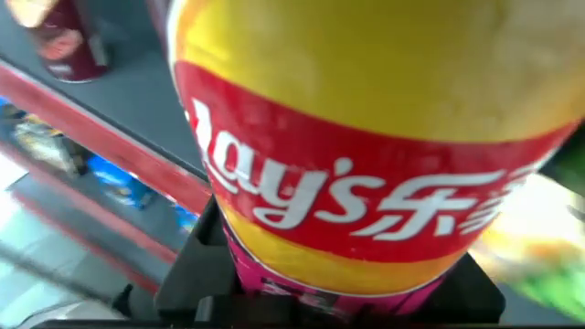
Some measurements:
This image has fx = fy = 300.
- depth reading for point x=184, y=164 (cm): 32.0
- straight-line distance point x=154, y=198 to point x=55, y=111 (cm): 38.3
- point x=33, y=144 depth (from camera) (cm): 63.6
